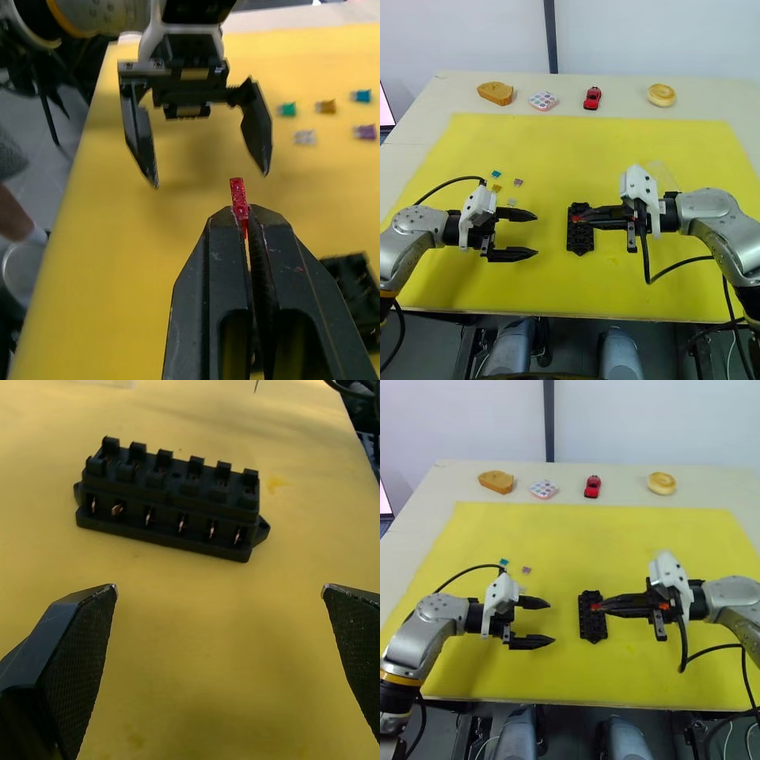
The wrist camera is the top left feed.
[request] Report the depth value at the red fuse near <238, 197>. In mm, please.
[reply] 101 mm.
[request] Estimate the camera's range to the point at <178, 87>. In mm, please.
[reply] 224 mm.
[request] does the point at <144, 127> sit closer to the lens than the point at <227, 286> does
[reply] No.
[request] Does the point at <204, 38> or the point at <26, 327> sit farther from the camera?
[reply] The point at <204, 38>.
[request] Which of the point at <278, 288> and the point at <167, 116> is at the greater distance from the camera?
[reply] The point at <167, 116>.
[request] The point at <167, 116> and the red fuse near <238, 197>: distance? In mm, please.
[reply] 172 mm.
